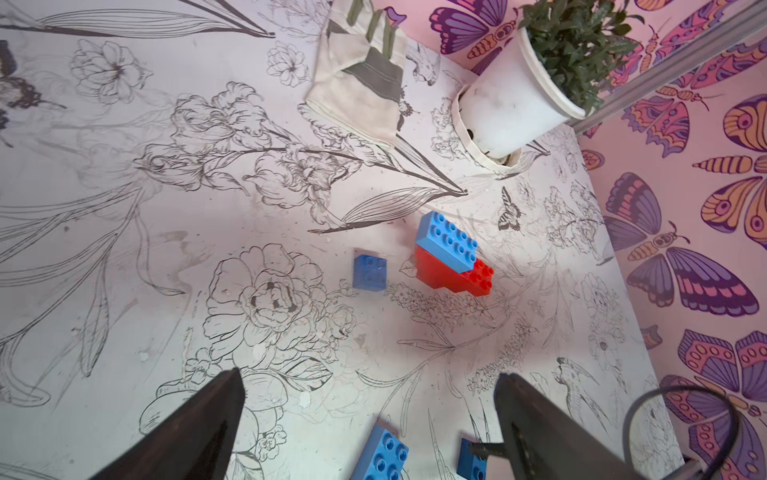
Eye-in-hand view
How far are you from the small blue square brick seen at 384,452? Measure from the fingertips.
Around 19.1 cm
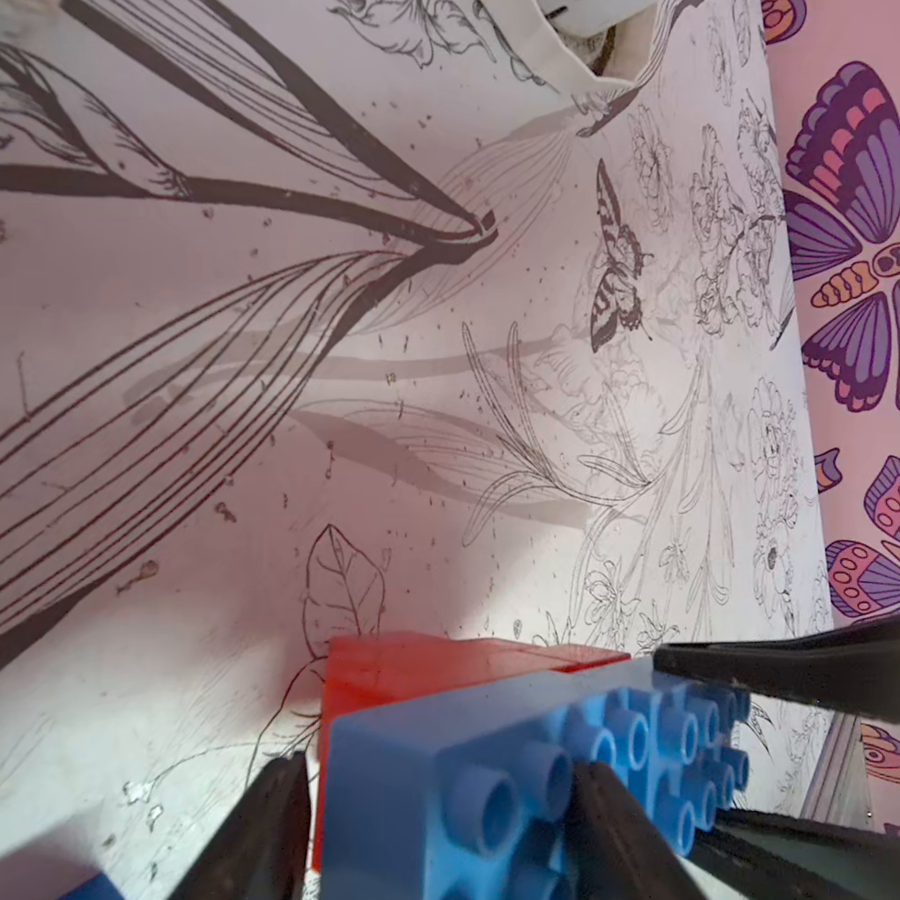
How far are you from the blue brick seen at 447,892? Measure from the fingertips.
Around 2.2 cm
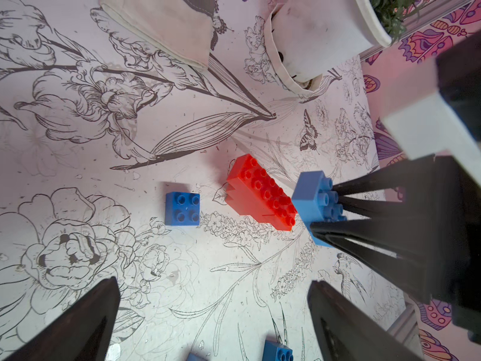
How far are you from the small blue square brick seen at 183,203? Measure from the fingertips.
Around 11.4 cm
